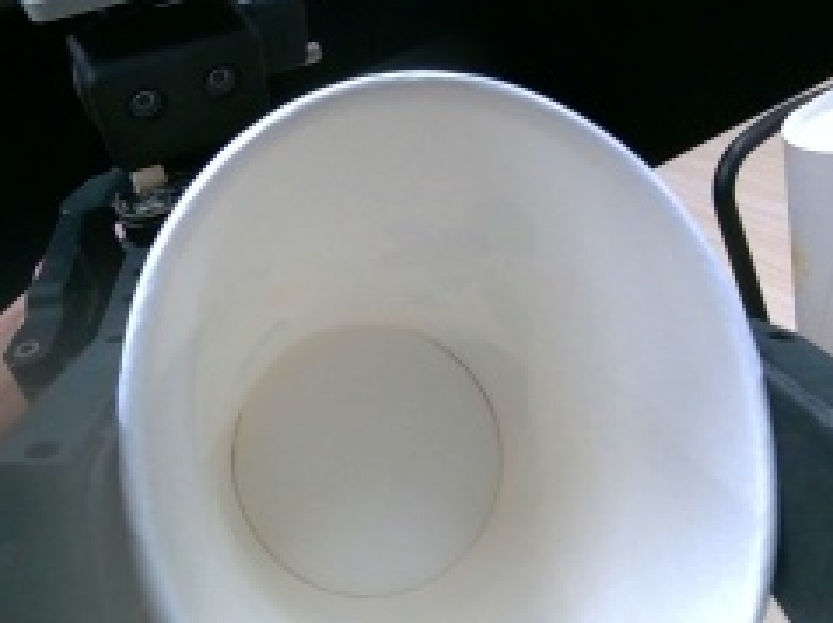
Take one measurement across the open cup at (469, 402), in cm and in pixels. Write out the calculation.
True size ≈ 6.6 cm
Opposite edges: (120, 406), (760, 400)
Size in the image = √((760 − 120)² + (406 − 400)²) = 640 px
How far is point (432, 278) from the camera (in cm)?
11.7
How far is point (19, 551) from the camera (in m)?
0.06
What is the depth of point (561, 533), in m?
0.11
